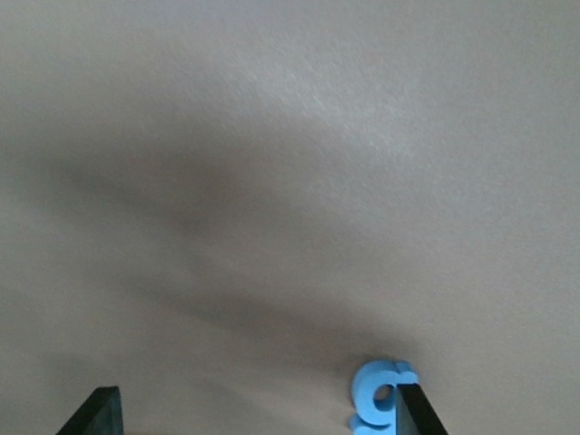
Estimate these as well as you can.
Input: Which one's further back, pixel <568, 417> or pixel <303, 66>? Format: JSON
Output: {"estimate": "pixel <568, 417>"}
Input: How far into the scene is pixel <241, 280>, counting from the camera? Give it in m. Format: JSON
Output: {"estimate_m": 0.174}
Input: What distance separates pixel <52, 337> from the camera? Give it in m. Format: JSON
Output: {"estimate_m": 0.172}
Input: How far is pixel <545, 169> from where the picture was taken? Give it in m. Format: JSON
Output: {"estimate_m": 0.175}
